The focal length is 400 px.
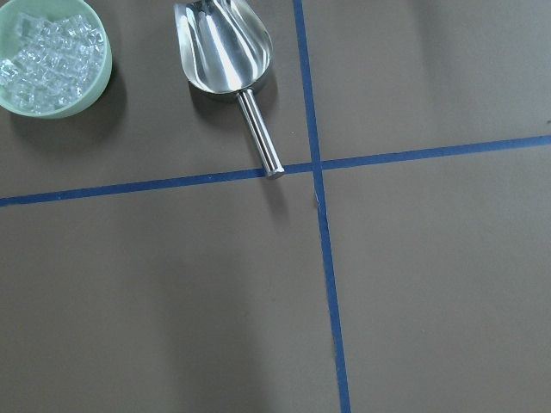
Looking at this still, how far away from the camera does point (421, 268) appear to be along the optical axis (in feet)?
1.379

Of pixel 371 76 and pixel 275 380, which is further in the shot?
pixel 371 76

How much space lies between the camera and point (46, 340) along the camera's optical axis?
1.396 feet

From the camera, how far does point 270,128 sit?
17.34 inches

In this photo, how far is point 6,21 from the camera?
41.4 cm

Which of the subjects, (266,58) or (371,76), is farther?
(371,76)

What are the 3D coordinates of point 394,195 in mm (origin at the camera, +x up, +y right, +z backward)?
(10, 127, -429)

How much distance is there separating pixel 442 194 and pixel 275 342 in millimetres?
237

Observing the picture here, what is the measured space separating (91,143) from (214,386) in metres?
0.297

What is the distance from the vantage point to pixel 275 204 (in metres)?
0.432

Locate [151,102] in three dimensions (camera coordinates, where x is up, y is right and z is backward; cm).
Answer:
(11.5, -14.0, -44.8)

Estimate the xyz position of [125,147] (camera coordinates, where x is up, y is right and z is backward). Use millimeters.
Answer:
(64, -169, -444)

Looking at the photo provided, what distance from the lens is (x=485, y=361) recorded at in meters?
0.408

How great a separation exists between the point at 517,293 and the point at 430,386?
13.3 centimetres

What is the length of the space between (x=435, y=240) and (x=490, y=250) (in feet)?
0.191

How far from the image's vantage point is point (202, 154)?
0.440m

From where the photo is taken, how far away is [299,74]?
1.461ft

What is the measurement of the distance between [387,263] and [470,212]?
0.104 metres

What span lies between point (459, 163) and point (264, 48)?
241mm

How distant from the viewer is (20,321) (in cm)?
42.9
